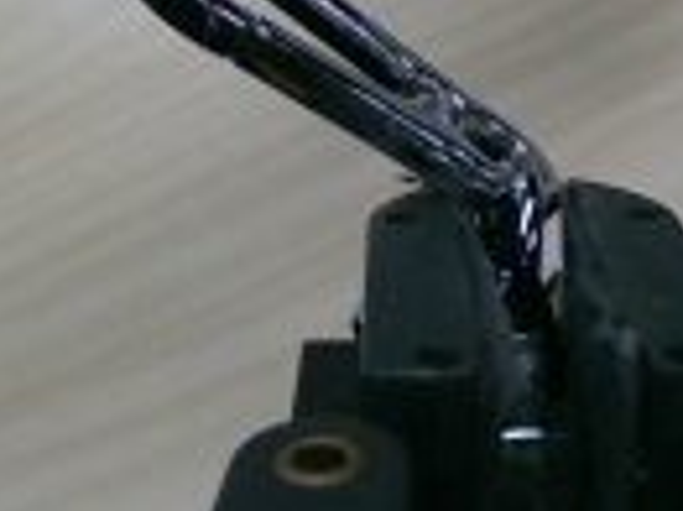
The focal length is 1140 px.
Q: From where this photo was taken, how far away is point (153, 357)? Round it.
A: 20 cm
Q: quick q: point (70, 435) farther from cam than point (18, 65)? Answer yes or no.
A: No
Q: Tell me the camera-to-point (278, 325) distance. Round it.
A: 20 cm
